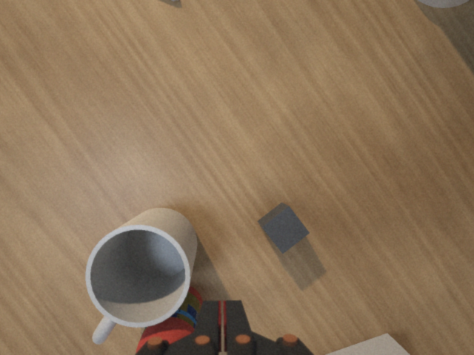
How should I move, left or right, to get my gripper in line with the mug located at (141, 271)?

Left.

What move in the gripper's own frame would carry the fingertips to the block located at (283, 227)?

Right: 5.1 centimeters; up: 1.1 centimeters; forward: 12.0 centimeters.

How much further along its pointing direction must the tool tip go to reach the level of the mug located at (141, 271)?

About 14.0 centimeters.

